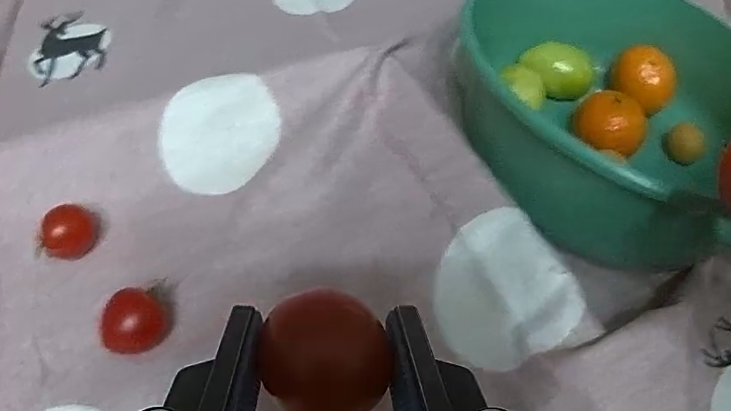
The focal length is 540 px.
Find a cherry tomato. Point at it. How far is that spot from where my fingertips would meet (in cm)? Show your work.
Where the fingertips would meet: pixel (325, 322), depth ≈ 13.1 cm
Cherry tomato: pixel (322, 348), depth ≈ 10.4 cm
Forward = object depth − fingertip depth = 10.4 − 13.1 = -2.7 cm
Right of the fingertips ≈ 0.0 cm
Down from the fingertips ≈ -0.2 cm
Distance = √(forward² + right² + down²) = √((-2.7)² + 0.0² + (-0.2)²) = 2.7 cm
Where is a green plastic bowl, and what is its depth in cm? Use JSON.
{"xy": [651, 214], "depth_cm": 18.6}
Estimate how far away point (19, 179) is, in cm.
26.0
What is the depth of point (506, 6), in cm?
29.8
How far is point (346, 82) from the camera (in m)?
0.294
